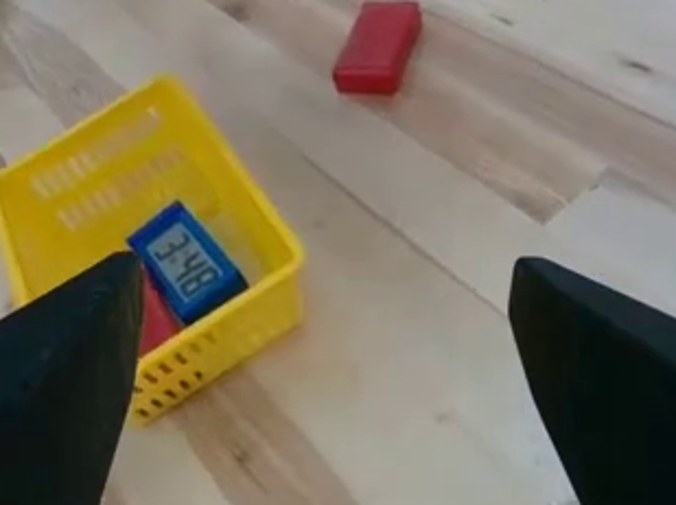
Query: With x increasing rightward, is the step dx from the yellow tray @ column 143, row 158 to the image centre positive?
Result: yes
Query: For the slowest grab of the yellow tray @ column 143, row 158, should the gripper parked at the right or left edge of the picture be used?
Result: right
